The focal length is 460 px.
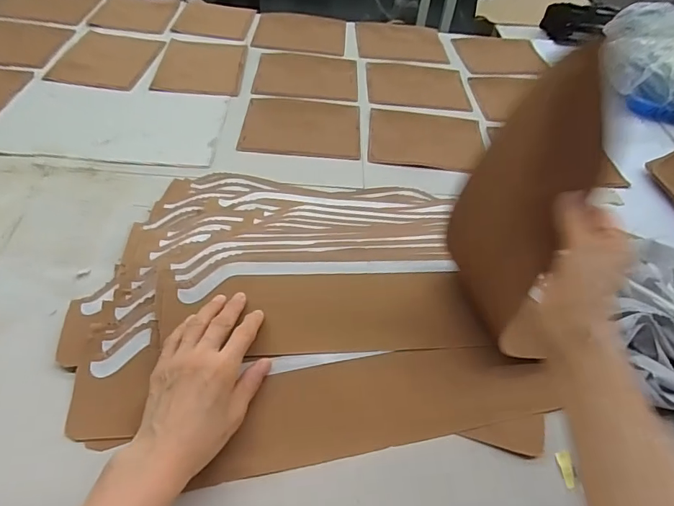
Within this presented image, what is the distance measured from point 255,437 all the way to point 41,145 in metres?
0.537

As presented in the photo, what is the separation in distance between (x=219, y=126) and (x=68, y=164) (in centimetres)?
21.8

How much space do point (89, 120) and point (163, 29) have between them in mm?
342

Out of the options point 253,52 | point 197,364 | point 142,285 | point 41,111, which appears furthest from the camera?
point 253,52

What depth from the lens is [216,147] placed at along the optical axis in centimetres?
68.4

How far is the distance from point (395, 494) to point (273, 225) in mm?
309

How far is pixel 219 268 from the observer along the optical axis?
469mm

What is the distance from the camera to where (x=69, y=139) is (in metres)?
0.665

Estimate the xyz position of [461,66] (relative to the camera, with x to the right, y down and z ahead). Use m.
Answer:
(0.251, -0.374, 0.918)

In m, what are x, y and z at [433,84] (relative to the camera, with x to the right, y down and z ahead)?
(0.183, -0.319, 0.868)

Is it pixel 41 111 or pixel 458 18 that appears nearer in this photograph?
pixel 41 111

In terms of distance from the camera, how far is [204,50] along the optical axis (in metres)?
0.864

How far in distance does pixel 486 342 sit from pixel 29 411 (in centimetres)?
41.3

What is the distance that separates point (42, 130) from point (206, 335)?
49.5cm

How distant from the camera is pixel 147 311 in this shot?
0.440 meters

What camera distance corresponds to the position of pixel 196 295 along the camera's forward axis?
450 millimetres

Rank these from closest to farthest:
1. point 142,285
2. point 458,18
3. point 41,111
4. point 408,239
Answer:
point 142,285 < point 408,239 < point 41,111 < point 458,18

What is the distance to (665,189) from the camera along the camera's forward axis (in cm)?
66.8

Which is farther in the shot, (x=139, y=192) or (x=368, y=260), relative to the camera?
(x=139, y=192)

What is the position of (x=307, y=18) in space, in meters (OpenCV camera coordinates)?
(-0.068, -0.533, 1.040)

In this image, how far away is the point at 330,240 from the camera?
1.694 ft

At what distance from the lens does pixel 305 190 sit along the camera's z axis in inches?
24.63
